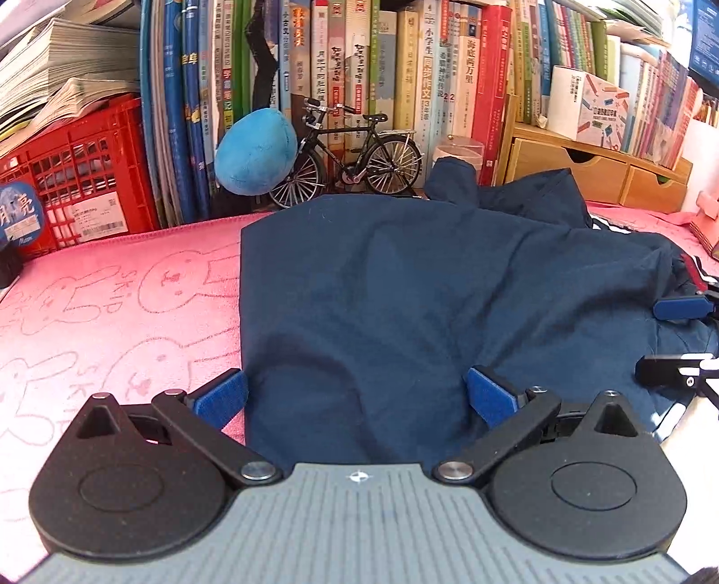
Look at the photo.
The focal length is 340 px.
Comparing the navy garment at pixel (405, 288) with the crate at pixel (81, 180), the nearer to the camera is the navy garment.
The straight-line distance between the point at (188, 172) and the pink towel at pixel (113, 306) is 5 inches.
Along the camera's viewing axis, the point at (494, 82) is 11 inches out.
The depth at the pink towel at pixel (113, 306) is 8 inches.
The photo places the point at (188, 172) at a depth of 10 inches.
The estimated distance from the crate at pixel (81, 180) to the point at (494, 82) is 16 inches.
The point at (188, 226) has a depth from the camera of 11 inches.
